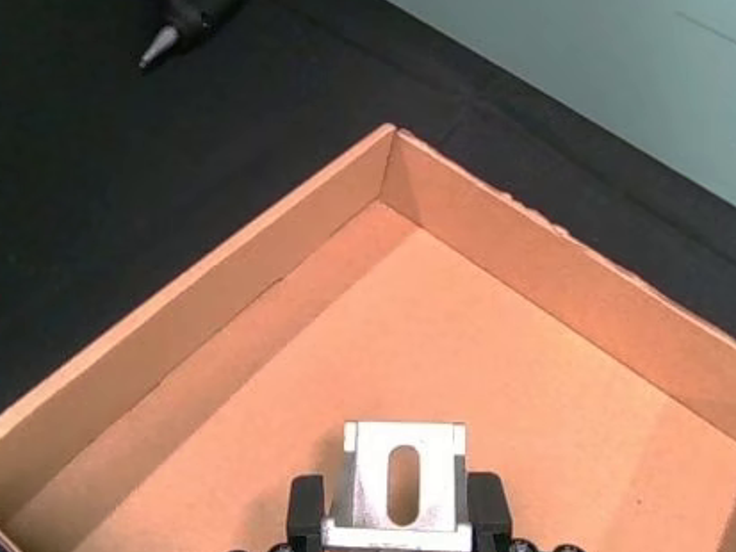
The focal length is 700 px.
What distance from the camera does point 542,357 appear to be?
0.278 m

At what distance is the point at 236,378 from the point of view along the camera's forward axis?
0.246 metres

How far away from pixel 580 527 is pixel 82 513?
0.160 meters

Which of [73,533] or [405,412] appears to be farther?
[405,412]

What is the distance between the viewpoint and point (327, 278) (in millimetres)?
281

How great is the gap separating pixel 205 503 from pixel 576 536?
0.122m

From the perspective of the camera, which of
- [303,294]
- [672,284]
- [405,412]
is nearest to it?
[405,412]

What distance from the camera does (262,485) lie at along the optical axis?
22.5 cm

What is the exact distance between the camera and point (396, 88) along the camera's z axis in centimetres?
36.8

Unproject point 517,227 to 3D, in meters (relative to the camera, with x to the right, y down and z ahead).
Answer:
(0.058, -0.019, 0.277)

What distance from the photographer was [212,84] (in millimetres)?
344

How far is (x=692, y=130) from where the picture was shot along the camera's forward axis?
24.77 inches

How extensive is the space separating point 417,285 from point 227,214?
8.5 cm

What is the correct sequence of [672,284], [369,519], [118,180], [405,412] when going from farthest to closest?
[672,284] > [118,180] > [405,412] > [369,519]

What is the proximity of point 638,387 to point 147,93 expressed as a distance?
255 mm

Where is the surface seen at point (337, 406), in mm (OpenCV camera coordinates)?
(-11, 46, 247)

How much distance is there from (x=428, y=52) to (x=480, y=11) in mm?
343

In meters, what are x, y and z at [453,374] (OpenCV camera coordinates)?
(0.032, 0.037, 0.265)

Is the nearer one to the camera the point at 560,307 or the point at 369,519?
the point at 369,519

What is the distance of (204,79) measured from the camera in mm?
346

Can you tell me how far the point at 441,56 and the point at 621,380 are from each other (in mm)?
208

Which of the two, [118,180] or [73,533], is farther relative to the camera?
[118,180]

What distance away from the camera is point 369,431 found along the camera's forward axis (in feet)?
0.567
